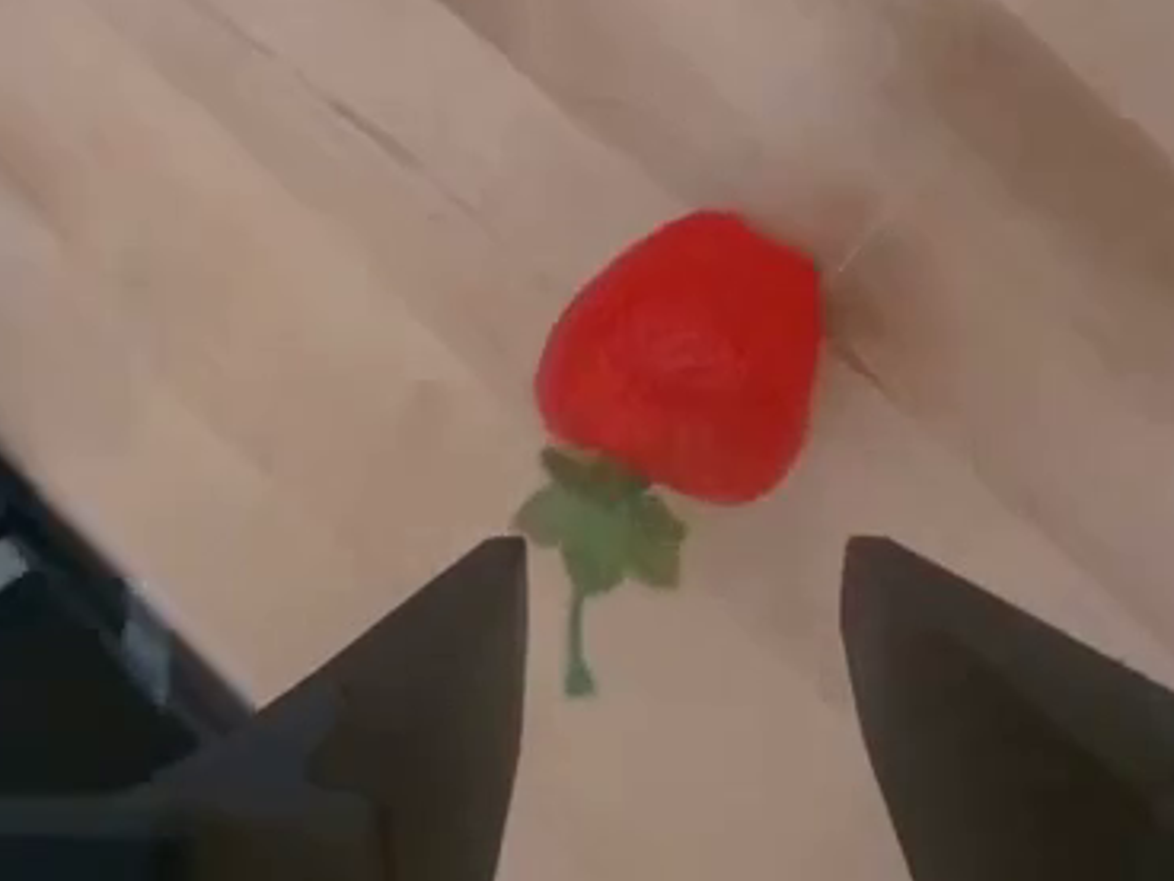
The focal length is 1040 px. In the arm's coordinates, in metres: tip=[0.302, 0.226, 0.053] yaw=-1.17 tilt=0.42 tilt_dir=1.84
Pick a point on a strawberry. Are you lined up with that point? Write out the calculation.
Strawberry: pixel (677, 365)
Where the gripper would land: (797, 441)
Gap right in the image ≈ -0.016 m
Gap up in the image ≈ 0.012 m
Image right, in the arm's axes = (cos(yaw), sin(yaw)) = (cos(-1.17), sin(-1.17)) = (0.390, -0.921)
Image up, in the arm's axes = (-sin(yaw), cos(yaw)) = (0.921, 0.390)
Move = gap right × image right + gap up × image up = -0.016 × (0.390, -0.921) + 0.012 × (0.921, 0.390) = (0.005, 0.019) m
Target = tip + move = (0.302, 0.226) + (0.005, 0.019) = (0.307, 0.245) m
Distance to move = √(0.005² + 0.019²) = 0.01965 m
Lined up (within 0.02 m)? 0.01965 < 0.02, so yes
